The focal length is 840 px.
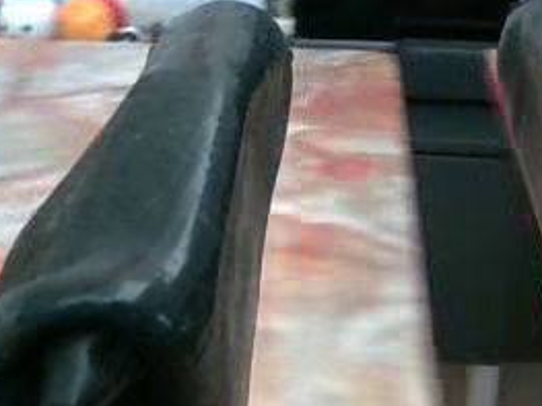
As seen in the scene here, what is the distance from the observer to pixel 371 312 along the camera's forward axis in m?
0.442

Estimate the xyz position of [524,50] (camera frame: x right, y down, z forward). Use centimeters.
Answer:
(2.9, -1.7, 9.1)

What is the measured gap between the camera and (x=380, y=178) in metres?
0.602

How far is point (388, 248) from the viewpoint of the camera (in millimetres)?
504

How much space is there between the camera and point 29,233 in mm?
70

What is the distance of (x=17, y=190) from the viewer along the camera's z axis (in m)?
0.581

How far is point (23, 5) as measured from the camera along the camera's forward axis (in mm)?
1457

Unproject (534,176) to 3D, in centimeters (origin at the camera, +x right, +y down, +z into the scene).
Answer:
(3.1, -0.3, 9.4)

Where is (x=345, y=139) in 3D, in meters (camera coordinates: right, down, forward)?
(0.060, -0.052, 0.673)

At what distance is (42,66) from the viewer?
868 mm

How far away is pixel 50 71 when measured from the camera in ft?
2.795

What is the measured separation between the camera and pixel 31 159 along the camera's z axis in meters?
0.630
